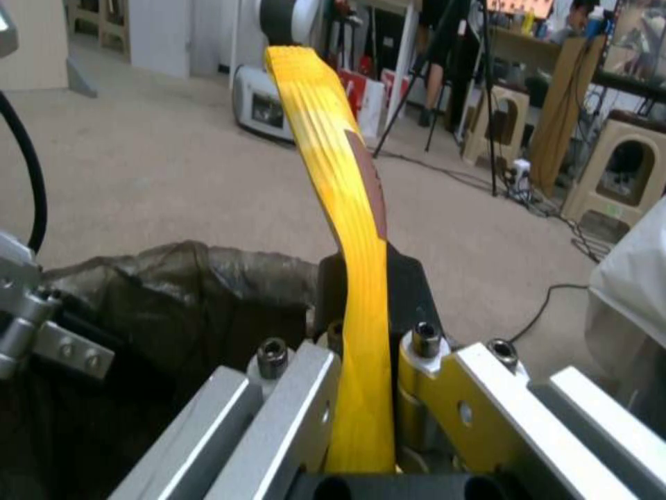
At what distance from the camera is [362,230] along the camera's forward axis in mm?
119
